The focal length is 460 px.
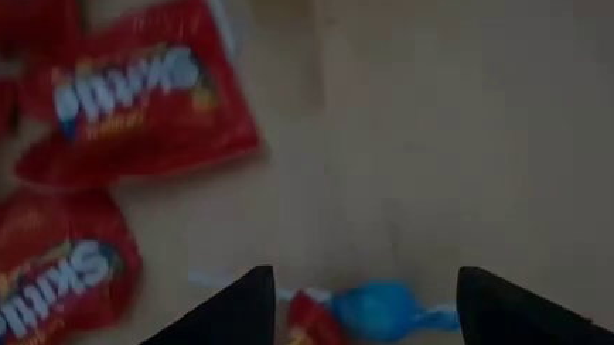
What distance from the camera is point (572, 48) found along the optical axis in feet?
0.512

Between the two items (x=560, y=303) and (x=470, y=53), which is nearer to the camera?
(x=560, y=303)

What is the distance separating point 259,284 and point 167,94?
98 mm

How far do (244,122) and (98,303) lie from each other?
3.24 inches

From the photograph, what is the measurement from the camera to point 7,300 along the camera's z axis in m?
0.161

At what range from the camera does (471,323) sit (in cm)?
9.4

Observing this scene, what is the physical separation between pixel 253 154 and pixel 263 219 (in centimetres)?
2.4

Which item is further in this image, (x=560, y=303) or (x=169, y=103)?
(x=169, y=103)

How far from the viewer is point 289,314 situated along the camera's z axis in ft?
0.479

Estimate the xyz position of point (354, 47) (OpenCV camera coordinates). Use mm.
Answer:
(17, -45, 170)

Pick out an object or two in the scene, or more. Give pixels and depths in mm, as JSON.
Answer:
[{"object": "blue lollipop", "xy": [381, 310], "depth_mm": 137}]

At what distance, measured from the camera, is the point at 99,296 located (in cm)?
16.2

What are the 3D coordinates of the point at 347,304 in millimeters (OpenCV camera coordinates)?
(13, 42, 143)

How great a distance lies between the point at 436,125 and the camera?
0.159 metres

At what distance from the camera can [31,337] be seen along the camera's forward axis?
15.9cm

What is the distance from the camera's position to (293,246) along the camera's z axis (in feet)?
0.525

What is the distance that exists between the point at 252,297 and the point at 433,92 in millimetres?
108
